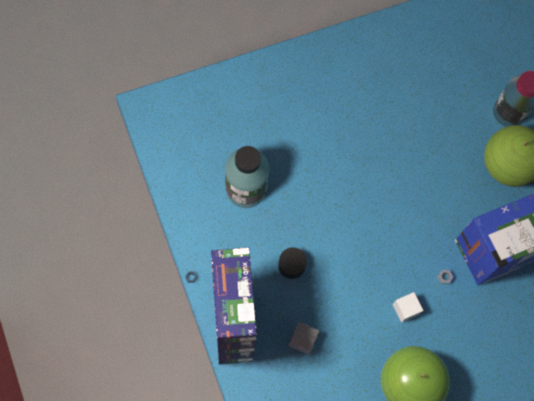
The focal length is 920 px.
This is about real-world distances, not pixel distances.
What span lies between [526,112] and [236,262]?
0.456 m

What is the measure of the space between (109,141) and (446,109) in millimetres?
1066

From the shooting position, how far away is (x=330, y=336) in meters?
1.119

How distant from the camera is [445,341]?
1123 mm

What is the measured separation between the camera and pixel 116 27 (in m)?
2.196

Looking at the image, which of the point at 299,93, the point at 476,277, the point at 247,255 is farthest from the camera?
the point at 299,93

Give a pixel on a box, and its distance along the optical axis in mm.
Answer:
(234, 305), 939 mm

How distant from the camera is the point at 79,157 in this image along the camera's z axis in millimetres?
2089

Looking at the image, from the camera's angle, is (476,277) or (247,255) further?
(476,277)

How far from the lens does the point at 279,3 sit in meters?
2.235

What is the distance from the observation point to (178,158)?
3.883 feet

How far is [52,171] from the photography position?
2.076 metres

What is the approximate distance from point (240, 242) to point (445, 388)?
0.303 meters

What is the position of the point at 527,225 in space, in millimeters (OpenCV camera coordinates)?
(303, 30, 1073)

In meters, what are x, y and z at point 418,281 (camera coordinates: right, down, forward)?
(0.188, 0.100, 1.145)

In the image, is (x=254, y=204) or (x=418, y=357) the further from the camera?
(x=254, y=204)

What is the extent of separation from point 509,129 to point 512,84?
5.7cm

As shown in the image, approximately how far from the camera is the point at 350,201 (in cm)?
117.5
